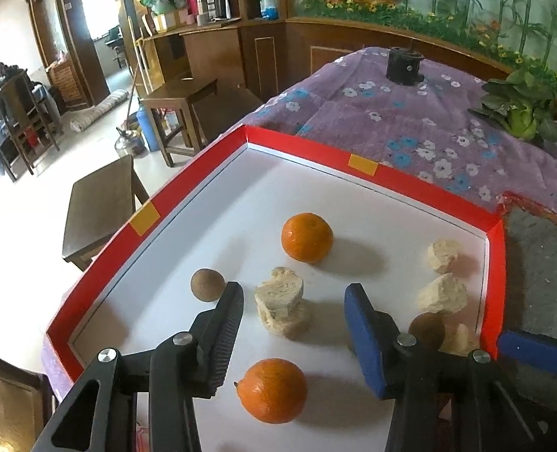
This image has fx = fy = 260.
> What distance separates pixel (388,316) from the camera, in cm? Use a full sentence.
The distance between the lens and pixel (388,316) is 8.9 centimeters.
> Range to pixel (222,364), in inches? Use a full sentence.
The depth of pixel (222,364) is 3.1 inches.
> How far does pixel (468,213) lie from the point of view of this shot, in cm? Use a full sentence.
Measured from the camera, pixel (468,213) is 17.8 centimeters away.
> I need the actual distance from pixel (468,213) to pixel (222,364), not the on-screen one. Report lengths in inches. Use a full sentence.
Between pixel (468,213) and pixel (222,364), the distance is 8.3 inches.
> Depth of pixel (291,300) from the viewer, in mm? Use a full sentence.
From the lens, pixel (291,300) is about 130 millimeters away.
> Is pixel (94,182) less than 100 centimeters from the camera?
yes
